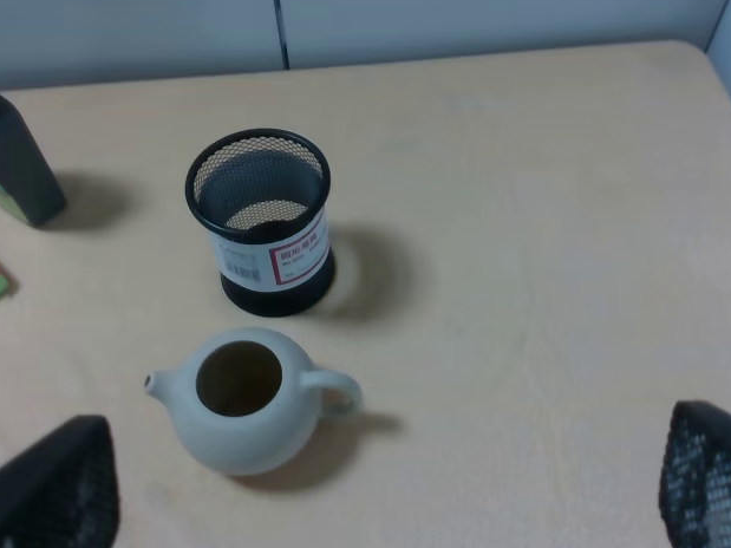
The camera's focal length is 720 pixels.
depth order the spot at (271,254) vs the spot at (203,60) - farther = spot at (203,60)
depth to the spot at (535,211) (cm) = 54.9
depth of the spot at (171,437) (cm) = 45.2
the spot at (203,60)–the spot at (271,254) distance (cm) = 29.5
the spot at (176,320) compared to the spot at (322,374), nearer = spot at (322,374)
dist the spot at (535,211) to the spot at (171,437) (cm) = 30.7
